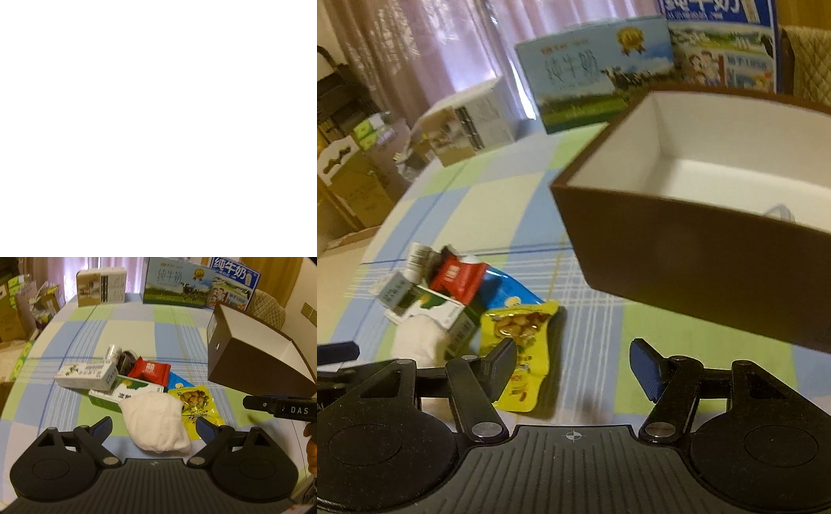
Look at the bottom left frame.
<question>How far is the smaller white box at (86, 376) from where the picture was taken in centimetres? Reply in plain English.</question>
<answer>It's roughly 20.6 centimetres from the lens.</answer>
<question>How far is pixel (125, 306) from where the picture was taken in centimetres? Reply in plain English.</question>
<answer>It's roughly 49.2 centimetres from the lens.</answer>
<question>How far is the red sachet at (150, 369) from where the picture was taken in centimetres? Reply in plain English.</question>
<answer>It's roughly 25.5 centimetres from the lens.</answer>
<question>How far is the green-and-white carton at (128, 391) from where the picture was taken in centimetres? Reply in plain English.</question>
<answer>It's roughly 23.3 centimetres from the lens.</answer>
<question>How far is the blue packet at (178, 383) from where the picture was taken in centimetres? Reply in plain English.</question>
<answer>It's roughly 28.9 centimetres from the lens.</answer>
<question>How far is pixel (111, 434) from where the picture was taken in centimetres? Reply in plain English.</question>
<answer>It's roughly 21.4 centimetres from the lens.</answer>
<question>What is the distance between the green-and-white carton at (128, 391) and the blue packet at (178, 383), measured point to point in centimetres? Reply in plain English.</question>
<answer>About 10.4 centimetres apart.</answer>
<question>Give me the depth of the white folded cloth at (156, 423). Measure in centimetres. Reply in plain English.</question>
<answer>I'd say 17.5 centimetres.</answer>
